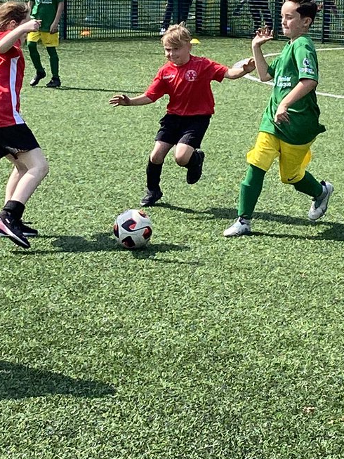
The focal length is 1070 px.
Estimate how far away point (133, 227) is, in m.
6.121
